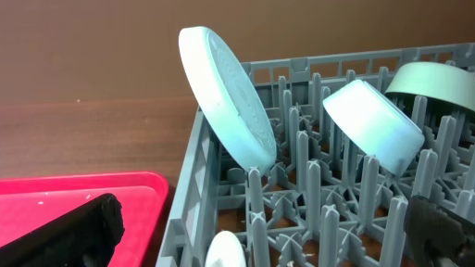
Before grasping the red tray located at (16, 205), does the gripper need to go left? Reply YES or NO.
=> YES
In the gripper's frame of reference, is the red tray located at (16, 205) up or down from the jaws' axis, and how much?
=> down: 20.2 cm
